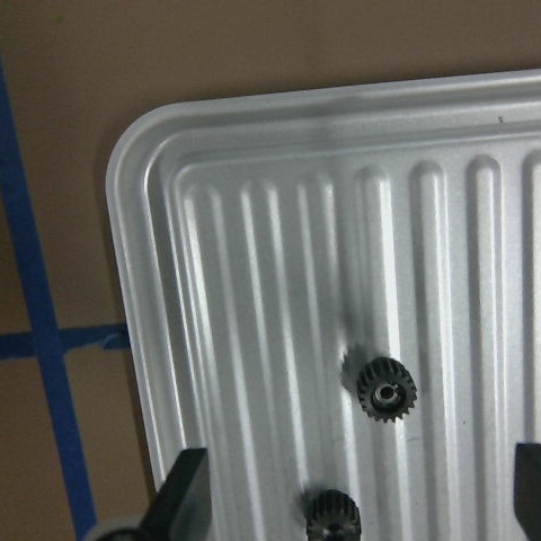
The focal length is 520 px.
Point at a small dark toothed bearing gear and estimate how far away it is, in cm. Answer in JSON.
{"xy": [387, 389], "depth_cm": 19.8}
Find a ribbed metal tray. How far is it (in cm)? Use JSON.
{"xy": [461, 228], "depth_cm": 19.3}
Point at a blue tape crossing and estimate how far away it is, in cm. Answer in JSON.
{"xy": [0, 140], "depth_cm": 18.4}
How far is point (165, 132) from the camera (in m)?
0.18
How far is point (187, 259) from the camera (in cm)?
19.3
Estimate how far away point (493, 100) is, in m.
0.18
